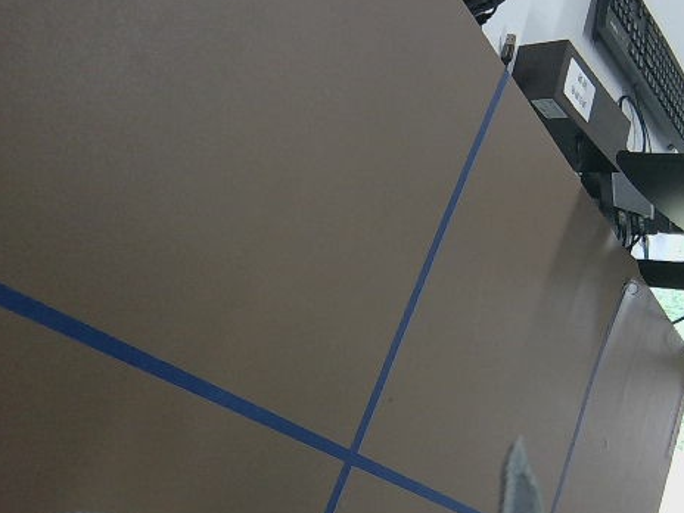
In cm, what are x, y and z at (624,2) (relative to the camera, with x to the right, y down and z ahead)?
(43.8, -39.5, 105.0)

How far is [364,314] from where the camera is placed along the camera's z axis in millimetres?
557

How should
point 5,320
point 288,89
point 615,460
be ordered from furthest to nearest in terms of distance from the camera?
point 615,460, point 288,89, point 5,320

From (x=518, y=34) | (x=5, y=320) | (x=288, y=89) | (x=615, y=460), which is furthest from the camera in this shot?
(x=615, y=460)

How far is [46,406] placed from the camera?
0.377m

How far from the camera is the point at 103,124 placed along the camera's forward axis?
1.265 feet

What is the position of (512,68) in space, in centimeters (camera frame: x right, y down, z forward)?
(21.7, -23.9, 86.6)

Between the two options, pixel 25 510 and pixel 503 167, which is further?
pixel 503 167

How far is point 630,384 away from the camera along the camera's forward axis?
0.992 m

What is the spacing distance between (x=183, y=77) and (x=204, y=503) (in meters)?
0.275

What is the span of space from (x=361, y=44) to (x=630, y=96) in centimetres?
77.6

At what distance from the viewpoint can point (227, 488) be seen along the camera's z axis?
1.545 feet

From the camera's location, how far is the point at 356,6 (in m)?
0.518

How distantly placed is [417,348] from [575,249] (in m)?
0.314

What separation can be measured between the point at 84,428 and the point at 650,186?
73.0 cm

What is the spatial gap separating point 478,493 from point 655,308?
50.3 centimetres

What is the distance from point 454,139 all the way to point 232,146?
0.822 ft

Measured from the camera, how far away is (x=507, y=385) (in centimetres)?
73.5

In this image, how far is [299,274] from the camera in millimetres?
502

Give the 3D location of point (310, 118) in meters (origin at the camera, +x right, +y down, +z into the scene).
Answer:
(-0.023, -0.099, 0.495)

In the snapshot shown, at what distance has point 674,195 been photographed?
2.832 ft

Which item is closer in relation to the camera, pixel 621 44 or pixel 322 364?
pixel 322 364
